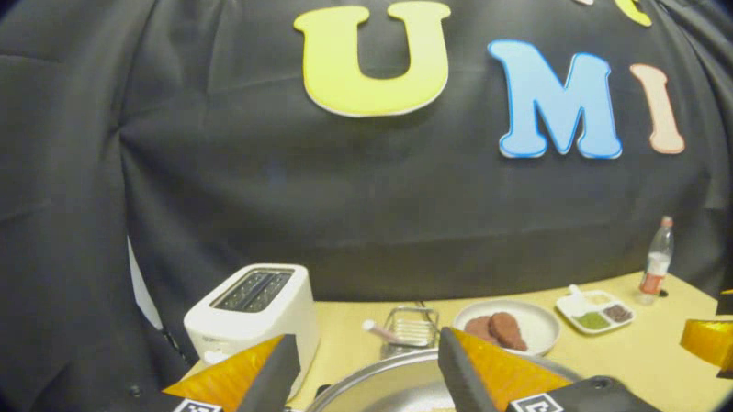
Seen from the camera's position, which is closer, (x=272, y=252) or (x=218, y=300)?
(x=218, y=300)

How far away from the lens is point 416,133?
1.893 feet

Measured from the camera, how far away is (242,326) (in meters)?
0.31

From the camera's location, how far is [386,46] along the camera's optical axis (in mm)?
549

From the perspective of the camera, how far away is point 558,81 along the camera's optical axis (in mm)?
539

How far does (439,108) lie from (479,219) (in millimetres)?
281

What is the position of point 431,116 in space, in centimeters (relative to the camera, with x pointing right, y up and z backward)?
(13.4, 20.8, -56.9)

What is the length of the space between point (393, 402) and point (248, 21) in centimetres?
90.2

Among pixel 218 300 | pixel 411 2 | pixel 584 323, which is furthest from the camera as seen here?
pixel 411 2

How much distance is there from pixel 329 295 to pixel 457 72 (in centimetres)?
64.2

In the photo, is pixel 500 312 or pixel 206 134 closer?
pixel 500 312

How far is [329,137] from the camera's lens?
57.9 cm

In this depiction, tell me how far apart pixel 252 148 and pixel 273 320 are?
1.383 ft

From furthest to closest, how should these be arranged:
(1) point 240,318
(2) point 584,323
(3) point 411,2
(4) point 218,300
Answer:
(3) point 411,2
(2) point 584,323
(4) point 218,300
(1) point 240,318

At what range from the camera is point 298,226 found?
0.62m

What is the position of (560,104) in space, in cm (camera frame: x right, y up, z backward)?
(46.4, 27.7, -54.8)

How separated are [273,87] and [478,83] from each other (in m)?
0.44

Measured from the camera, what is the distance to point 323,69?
0.56 metres

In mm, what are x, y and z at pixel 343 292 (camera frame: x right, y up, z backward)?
(-52, -228, -654)

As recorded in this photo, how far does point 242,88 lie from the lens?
567 millimetres

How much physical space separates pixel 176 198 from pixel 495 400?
74.6 cm

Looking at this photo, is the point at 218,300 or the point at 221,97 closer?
the point at 218,300

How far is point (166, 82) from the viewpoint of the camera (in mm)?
566
